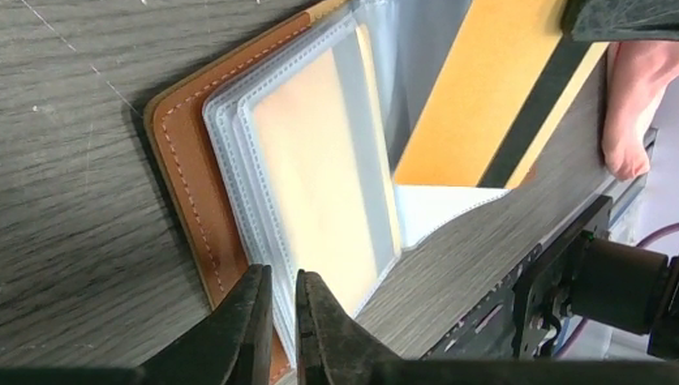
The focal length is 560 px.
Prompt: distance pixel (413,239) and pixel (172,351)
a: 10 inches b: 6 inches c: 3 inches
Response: b

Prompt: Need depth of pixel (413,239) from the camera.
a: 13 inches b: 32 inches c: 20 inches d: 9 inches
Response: d

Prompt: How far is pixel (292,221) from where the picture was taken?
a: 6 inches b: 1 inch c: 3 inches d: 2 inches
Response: a

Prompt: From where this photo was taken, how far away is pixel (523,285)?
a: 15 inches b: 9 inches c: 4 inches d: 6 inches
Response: a

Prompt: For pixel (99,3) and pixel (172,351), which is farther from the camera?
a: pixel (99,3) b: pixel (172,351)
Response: a

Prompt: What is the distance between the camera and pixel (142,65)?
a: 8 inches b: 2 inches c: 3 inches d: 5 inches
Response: d

